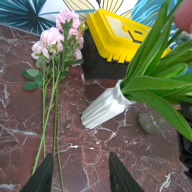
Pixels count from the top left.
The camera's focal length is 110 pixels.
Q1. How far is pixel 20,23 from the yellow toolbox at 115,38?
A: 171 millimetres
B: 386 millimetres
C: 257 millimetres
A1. B

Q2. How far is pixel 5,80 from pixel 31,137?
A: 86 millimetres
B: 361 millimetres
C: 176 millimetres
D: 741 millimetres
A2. C

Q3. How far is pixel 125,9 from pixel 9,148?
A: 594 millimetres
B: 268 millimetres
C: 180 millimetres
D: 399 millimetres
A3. A

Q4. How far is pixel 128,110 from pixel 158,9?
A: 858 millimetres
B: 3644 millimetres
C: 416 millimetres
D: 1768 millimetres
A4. C

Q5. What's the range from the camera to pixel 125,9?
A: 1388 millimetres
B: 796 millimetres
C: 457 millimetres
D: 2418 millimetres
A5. C

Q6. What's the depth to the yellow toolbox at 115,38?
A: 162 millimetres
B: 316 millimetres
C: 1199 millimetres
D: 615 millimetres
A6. B

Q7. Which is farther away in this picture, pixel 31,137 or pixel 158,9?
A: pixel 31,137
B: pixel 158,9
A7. B

